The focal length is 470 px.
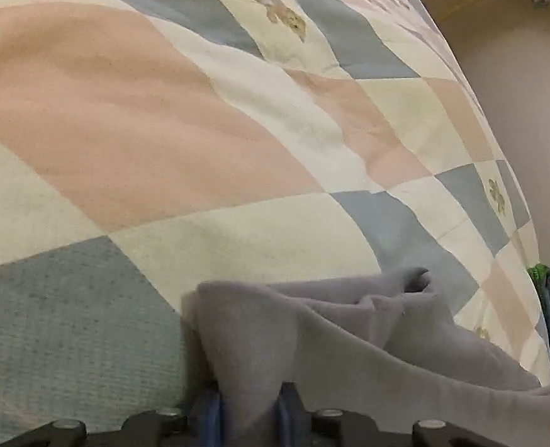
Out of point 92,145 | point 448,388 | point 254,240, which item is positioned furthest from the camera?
point 448,388

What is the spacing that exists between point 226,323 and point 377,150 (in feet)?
1.052

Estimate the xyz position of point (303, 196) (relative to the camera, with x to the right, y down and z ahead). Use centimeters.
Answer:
(1.4, -1.4, 23.8)

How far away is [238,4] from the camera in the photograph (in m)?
0.338

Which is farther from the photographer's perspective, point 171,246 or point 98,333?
point 171,246

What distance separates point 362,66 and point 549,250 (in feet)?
4.863

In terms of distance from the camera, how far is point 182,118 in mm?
207

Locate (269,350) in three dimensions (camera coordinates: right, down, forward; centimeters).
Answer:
(-0.2, 3.9, 14.1)

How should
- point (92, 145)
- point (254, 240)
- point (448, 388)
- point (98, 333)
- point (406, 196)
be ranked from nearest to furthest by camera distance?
1. point (98, 333)
2. point (92, 145)
3. point (254, 240)
4. point (448, 388)
5. point (406, 196)

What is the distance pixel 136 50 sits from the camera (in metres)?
0.208

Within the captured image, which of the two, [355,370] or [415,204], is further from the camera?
[415,204]

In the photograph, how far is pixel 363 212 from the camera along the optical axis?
0.301m

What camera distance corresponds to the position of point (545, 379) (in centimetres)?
54.8

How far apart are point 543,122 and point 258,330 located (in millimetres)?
1997

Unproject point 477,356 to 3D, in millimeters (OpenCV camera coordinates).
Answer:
(138, 86, 286)

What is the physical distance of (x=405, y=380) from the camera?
0.198 m

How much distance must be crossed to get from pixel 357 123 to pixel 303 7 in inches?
5.17

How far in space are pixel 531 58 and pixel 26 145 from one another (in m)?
2.197

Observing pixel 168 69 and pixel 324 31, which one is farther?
pixel 324 31

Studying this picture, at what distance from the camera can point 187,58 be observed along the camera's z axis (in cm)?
23.6

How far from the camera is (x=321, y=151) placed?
31.1 centimetres

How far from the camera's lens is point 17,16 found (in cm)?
16.6

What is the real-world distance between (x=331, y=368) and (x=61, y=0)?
20.1 cm
